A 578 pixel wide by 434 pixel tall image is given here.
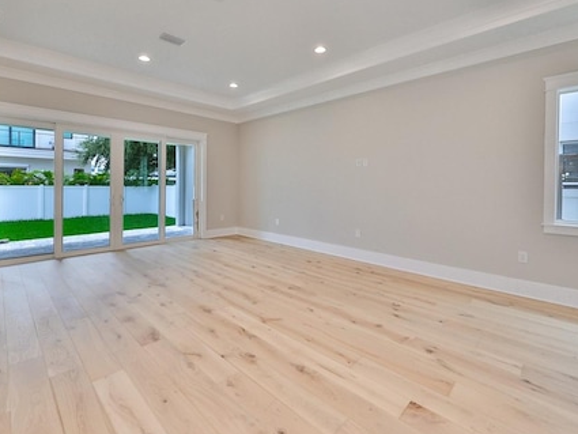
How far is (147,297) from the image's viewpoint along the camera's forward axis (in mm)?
3224

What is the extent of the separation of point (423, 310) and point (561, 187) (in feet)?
6.67

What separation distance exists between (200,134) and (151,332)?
4.76 metres

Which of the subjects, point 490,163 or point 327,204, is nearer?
point 490,163

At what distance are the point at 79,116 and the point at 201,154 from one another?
228cm

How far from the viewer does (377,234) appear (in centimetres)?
463

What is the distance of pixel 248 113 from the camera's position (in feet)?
21.3

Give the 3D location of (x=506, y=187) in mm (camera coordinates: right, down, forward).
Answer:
(2532, -366, 3434)

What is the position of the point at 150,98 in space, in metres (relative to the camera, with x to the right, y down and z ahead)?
(-2.60, -2.24, 5.39)

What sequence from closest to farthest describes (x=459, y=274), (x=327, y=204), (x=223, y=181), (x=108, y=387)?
(x=108, y=387) → (x=459, y=274) → (x=327, y=204) → (x=223, y=181)

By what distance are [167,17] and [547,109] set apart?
4.21 m

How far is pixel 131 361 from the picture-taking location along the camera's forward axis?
6.82 feet

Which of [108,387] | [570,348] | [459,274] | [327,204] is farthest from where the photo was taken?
[327,204]

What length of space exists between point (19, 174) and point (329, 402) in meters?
5.39

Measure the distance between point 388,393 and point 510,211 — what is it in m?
2.79

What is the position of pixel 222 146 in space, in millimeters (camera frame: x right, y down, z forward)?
(-1548, -1664, 6729)

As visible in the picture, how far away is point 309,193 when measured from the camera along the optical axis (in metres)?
5.62

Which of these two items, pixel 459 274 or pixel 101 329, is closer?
pixel 101 329

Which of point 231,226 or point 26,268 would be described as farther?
point 231,226

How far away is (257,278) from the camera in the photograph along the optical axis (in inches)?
154

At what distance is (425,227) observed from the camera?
4104mm

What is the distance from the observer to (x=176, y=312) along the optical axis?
2.86 metres

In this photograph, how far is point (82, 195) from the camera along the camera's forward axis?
16.4 ft
